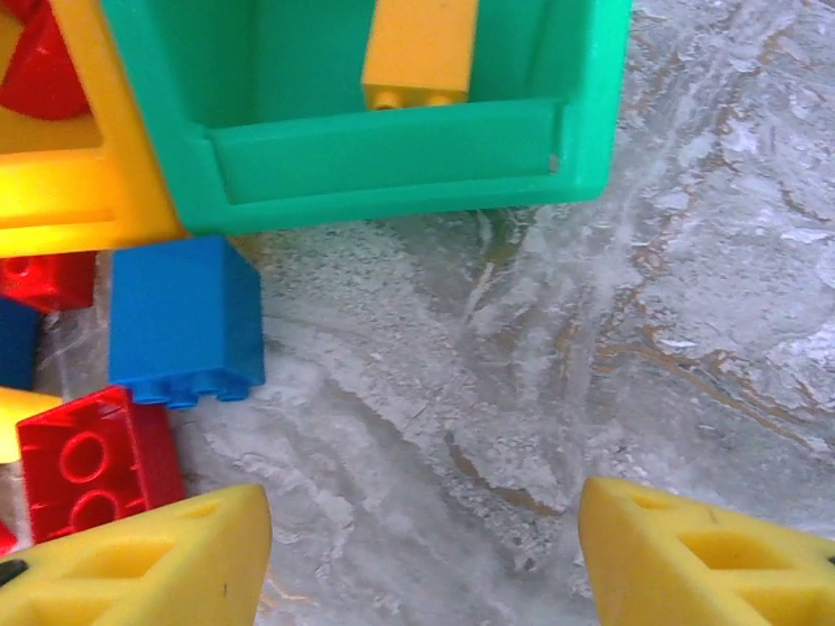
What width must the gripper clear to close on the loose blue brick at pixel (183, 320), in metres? 0.042 metres wide.
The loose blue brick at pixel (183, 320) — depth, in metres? Its depth is about 0.136 metres.
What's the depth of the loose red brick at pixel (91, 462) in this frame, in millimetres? That's 140 millimetres.
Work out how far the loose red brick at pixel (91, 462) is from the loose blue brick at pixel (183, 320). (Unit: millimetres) Just about 48 millimetres.
